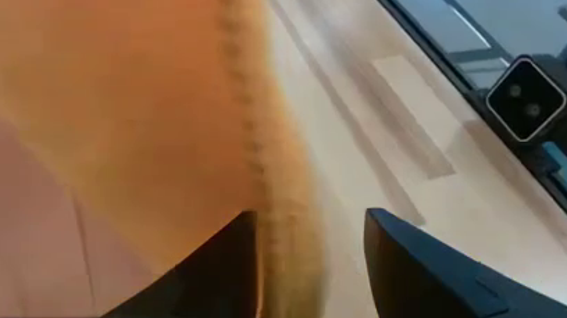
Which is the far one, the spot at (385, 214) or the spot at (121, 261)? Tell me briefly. The farther one is the spot at (121, 261).
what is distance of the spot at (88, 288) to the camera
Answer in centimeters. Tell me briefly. Roughly 20 cm.
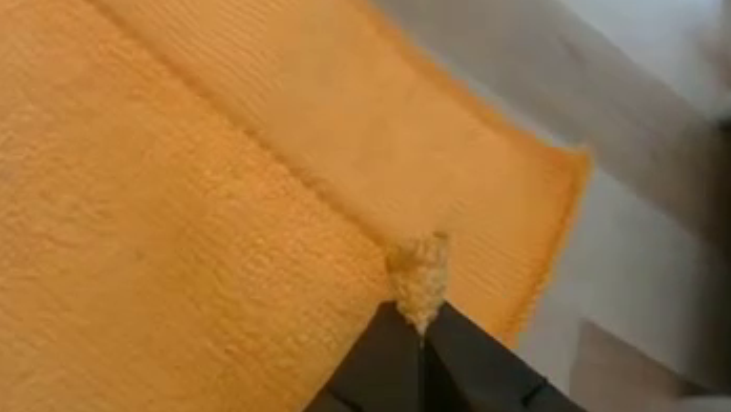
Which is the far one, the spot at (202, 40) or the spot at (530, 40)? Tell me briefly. The farther one is the spot at (530, 40).
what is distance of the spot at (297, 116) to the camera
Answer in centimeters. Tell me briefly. Roughly 15 cm.
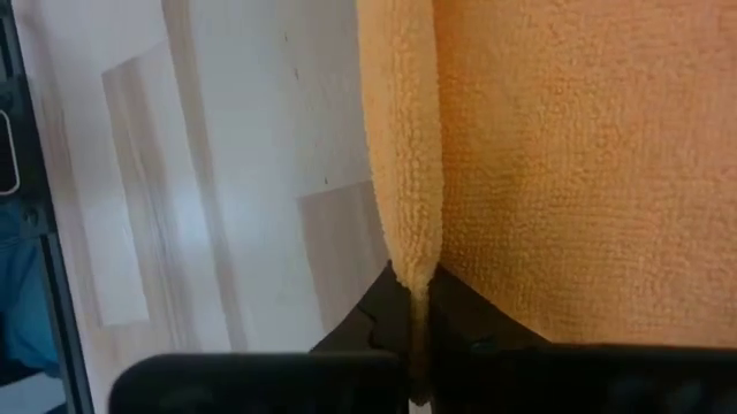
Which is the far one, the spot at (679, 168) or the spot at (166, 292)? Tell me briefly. The farther one is the spot at (166, 292).
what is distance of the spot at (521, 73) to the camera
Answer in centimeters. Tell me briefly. Roughly 9 cm.
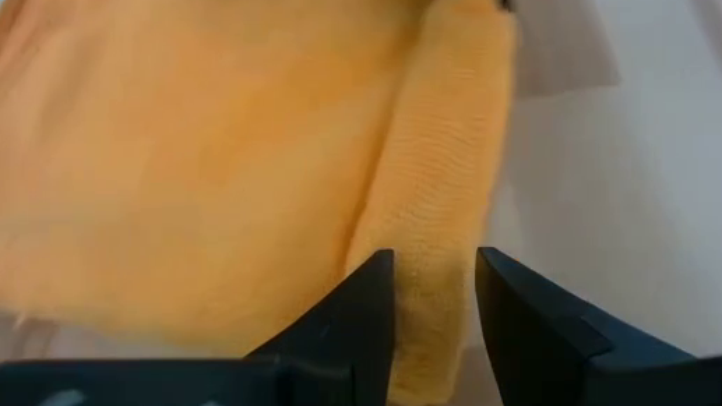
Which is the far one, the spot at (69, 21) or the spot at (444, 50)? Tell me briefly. The farther one is the spot at (69, 21).
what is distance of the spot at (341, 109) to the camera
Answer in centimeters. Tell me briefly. Roughly 14 cm.
